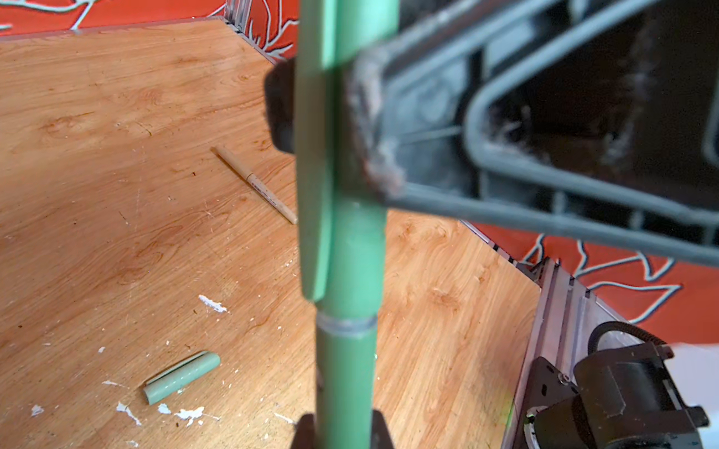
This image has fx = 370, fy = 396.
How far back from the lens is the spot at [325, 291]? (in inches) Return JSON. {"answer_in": 2.5}
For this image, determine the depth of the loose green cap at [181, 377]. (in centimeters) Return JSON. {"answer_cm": 28.4}
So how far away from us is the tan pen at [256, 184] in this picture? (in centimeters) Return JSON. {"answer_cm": 44.6}
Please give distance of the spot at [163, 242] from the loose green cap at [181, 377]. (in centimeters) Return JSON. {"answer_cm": 13.1}
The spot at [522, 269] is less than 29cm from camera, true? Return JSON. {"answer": false}
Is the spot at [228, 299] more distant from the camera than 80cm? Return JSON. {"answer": false}
